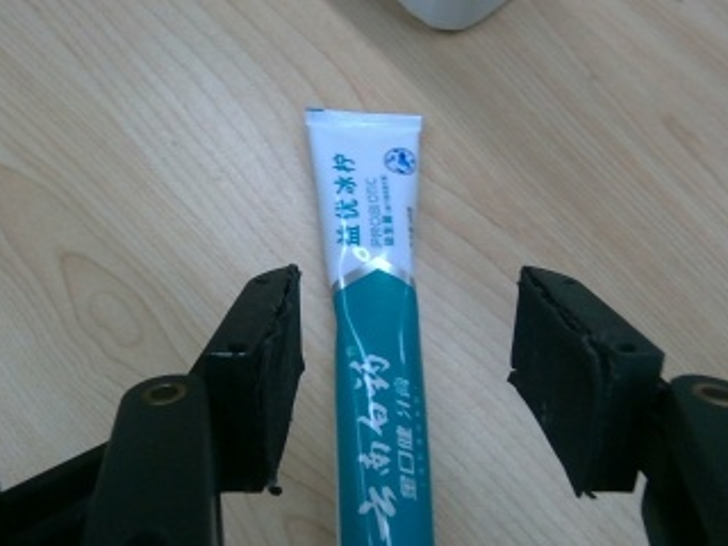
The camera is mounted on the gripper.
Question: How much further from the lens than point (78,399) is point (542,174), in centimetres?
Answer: 3.3 cm

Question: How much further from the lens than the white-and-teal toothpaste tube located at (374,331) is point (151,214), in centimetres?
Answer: 2.8 cm

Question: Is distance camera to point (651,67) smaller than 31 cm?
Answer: yes

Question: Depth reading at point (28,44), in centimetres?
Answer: 20.3 cm

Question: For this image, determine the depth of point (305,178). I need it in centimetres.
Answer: 19.7 cm

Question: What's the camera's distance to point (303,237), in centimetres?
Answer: 19.1 cm

